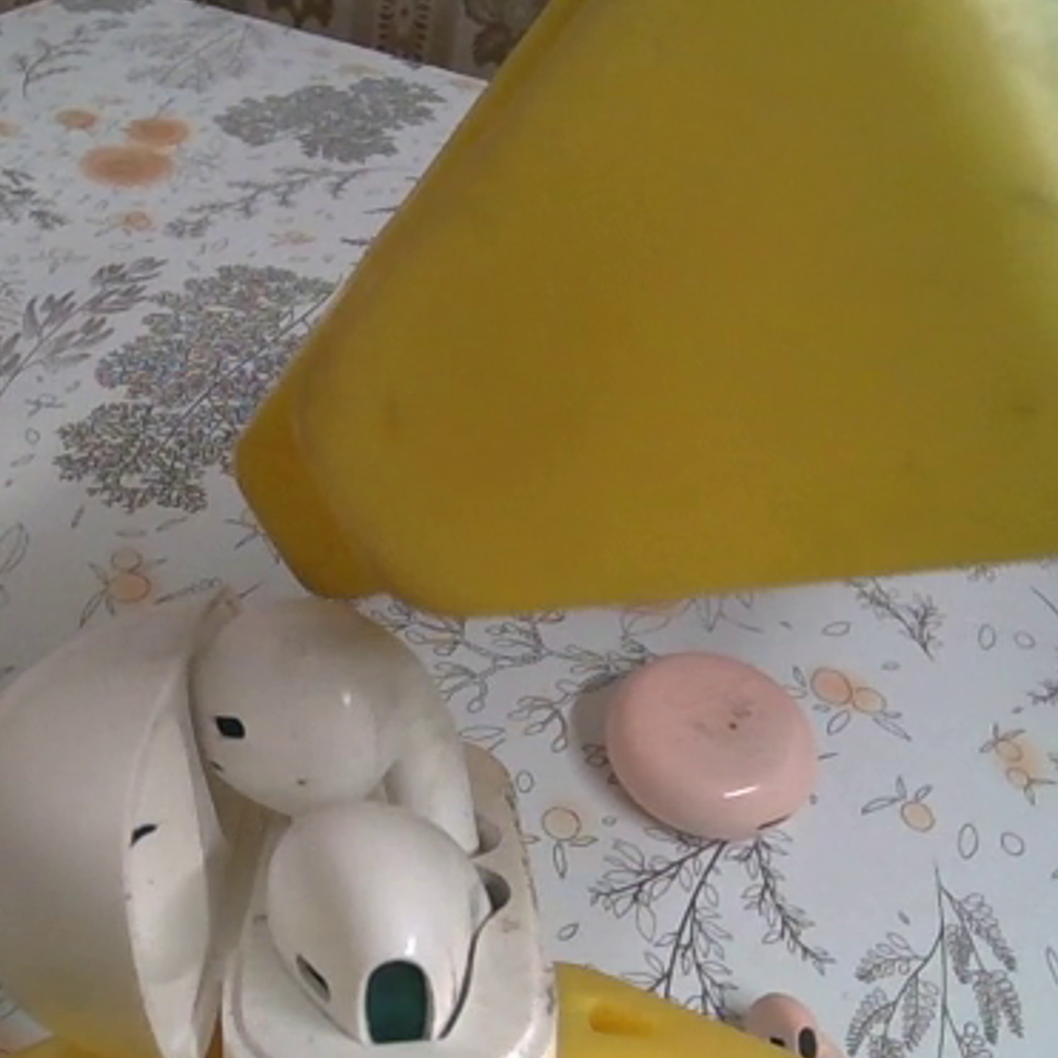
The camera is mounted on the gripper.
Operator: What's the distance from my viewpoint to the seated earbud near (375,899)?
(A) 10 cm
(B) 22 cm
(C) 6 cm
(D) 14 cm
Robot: C
